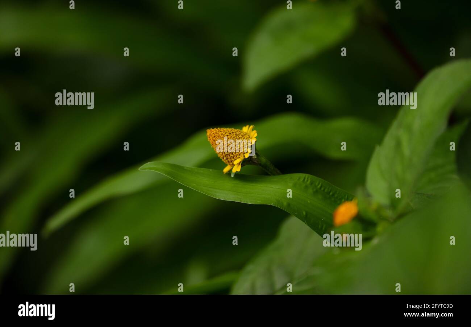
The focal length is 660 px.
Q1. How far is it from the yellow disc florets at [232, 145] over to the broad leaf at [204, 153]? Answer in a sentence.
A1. As the crow flies, the yellow disc florets at [232, 145] to the broad leaf at [204, 153] is 0.044 m.

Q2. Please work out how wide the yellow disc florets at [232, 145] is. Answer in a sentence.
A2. The yellow disc florets at [232, 145] are approximately 0.011 m in width.

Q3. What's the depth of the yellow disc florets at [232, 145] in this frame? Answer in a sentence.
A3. The distance from the camera to the yellow disc florets at [232, 145] is 0.167 m.

